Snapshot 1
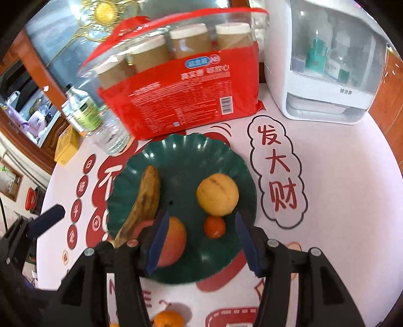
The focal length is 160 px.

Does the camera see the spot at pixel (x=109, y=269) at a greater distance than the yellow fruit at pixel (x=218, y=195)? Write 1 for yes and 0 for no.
0
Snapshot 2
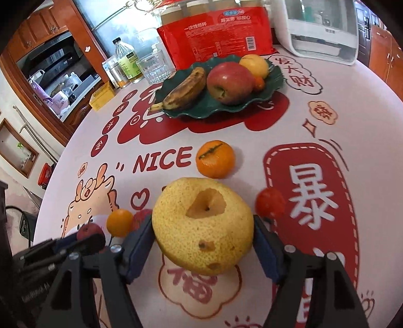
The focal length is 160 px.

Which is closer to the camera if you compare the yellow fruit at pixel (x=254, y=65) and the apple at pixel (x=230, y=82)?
The apple.
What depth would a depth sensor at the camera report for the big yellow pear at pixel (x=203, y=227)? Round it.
8 centimeters.
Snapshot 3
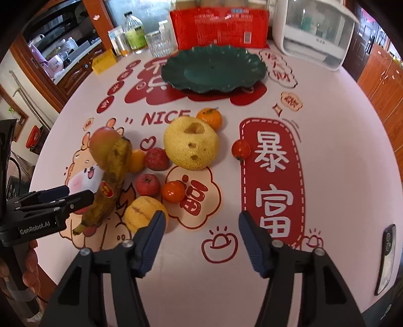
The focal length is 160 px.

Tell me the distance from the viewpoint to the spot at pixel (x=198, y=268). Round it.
17 centimeters.
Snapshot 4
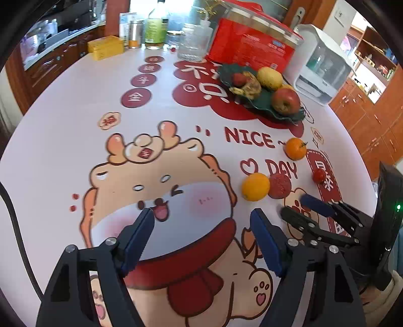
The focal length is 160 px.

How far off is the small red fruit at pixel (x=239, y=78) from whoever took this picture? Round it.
29 centimeters.
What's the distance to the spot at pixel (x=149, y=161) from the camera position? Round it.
18 centimeters.
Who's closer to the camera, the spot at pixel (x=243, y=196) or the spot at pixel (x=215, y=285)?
The spot at pixel (x=215, y=285).
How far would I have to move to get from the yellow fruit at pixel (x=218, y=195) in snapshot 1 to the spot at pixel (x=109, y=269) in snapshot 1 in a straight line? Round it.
13 centimeters.
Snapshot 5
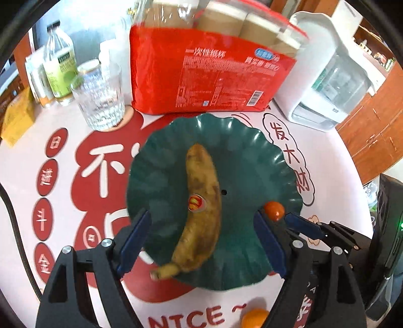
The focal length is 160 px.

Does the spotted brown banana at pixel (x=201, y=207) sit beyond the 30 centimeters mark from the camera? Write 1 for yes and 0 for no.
0
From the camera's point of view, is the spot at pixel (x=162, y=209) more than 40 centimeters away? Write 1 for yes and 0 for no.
0
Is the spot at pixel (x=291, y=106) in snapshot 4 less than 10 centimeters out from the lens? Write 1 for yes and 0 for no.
0
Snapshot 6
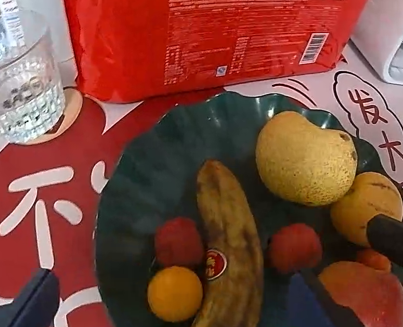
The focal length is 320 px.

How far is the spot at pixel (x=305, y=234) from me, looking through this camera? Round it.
19 centimeters.
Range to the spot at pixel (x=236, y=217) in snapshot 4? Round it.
16 centimeters.
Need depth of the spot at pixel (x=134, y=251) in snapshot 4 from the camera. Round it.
7 centimeters.
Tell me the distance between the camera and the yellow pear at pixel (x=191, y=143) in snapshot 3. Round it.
16 centimeters.
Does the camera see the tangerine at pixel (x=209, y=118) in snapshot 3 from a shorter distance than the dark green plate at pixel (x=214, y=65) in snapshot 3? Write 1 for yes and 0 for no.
1
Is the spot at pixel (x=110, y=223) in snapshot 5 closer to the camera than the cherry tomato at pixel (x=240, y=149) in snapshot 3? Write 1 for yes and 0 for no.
1
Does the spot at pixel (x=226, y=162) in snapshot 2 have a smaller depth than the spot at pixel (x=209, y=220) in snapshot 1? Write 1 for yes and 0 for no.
1
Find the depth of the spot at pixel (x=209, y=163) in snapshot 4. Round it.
19 centimeters.
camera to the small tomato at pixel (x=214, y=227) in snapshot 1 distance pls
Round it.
18 centimeters.
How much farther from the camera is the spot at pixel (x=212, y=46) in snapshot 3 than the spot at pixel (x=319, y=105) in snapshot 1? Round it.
11 centimeters.
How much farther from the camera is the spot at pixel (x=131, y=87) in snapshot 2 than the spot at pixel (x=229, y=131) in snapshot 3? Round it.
24 centimeters.
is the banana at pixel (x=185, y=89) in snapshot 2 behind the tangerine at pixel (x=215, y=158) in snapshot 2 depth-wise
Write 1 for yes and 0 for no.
1
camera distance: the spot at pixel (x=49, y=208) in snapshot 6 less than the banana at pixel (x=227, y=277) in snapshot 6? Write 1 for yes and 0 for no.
0
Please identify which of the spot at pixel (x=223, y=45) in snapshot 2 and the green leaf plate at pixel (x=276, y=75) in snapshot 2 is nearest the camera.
The green leaf plate at pixel (x=276, y=75) in snapshot 2.
